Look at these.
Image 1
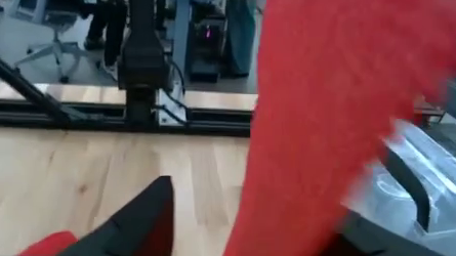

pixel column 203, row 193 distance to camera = 49.4 centimetres
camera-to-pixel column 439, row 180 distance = 34.7 centimetres
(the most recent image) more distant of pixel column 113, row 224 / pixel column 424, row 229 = pixel column 424, row 229
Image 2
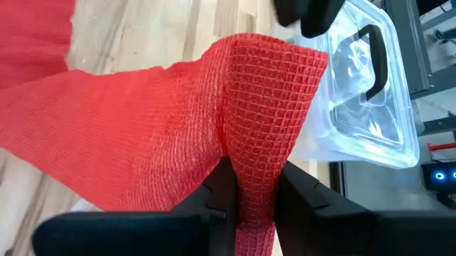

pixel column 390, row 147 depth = 29.6 centimetres
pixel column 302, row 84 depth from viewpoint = 7.1 centimetres
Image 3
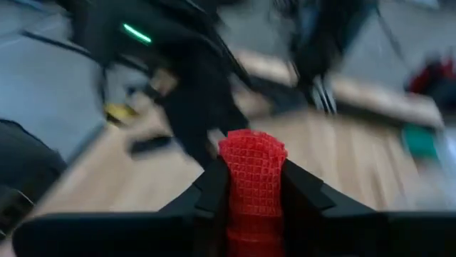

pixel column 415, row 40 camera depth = 299.6 centimetres
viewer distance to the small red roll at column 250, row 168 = 8.8 centimetres
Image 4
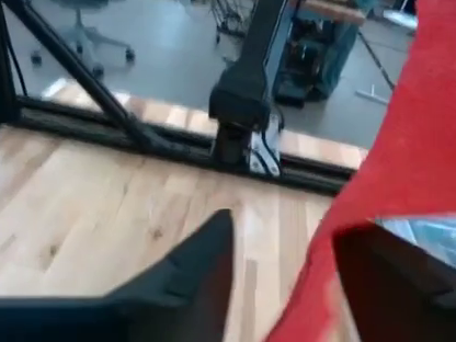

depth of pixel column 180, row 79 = 268.7 centimetres
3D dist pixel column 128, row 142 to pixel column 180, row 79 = 220.8 centimetres
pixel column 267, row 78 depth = 49.6 centimetres
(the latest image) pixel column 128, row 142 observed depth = 58.3 centimetres
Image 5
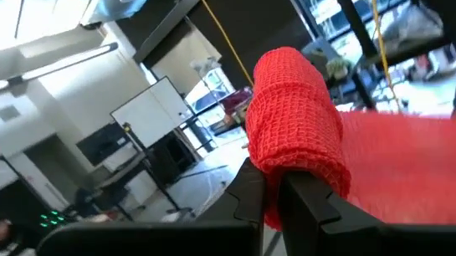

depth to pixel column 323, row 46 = 251.0 centimetres
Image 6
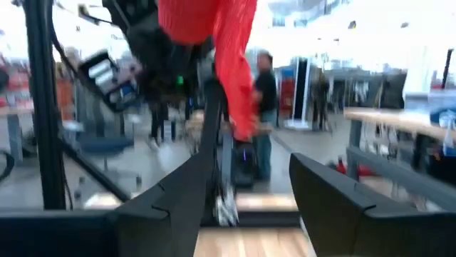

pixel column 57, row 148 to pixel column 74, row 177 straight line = 277.5 centimetres
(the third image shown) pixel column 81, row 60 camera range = 182.7 centimetres
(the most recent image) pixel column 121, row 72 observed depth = 21.8 centimetres
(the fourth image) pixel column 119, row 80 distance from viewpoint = 249.8 centimetres
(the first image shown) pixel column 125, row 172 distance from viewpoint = 50.7 centimetres
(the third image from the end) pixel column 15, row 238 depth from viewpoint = 42.1 centimetres
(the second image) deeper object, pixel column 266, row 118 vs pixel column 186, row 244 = pixel column 266, row 118
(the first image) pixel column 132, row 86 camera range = 56.5 centimetres
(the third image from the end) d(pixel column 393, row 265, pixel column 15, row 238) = 45.3 centimetres
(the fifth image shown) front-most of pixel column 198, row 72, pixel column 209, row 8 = pixel column 209, row 8
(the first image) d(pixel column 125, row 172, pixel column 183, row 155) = 10.9 centimetres
